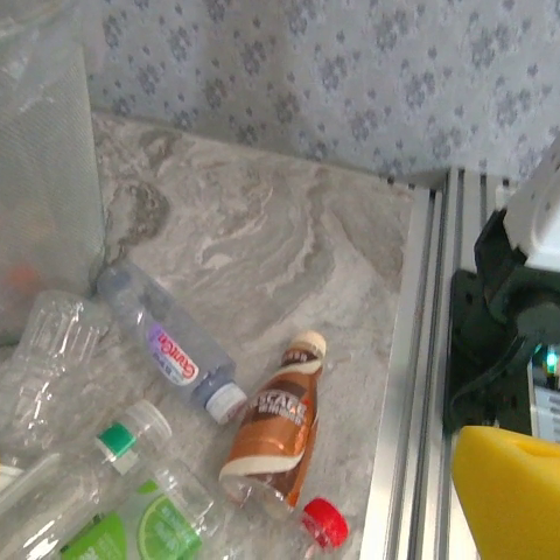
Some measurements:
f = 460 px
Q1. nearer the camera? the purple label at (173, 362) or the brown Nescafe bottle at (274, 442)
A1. brown Nescafe bottle

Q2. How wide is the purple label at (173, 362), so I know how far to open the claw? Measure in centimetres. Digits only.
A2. 2.6

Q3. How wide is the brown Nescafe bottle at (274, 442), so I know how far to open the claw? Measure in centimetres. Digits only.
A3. 5.5

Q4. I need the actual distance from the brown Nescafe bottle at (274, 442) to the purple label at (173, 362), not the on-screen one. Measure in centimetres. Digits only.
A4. 10.6

